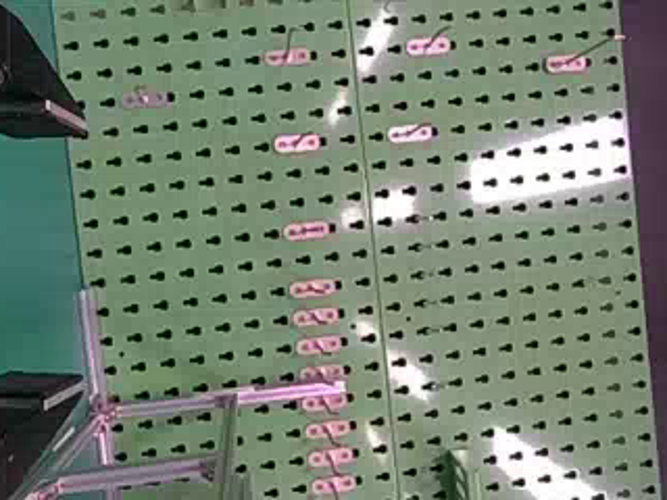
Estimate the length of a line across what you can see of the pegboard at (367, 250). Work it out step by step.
Physical size ~ 99.6 cm
Opposite edges: (82, 250), (636, 250)
Size in pixels = 636 - 82 = 554 px
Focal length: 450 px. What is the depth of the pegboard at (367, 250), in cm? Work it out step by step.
Distance = focal length * physical size / size in pixels = 450 * 99.6 / 554 = 80.9 cm
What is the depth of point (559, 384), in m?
0.814
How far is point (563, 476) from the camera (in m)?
0.822
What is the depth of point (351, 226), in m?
0.794
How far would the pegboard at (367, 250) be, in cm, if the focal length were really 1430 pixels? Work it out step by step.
Distance = focal length * physical size / size in pixels = 1430 * 99.6 / 554 = 257.1 cm
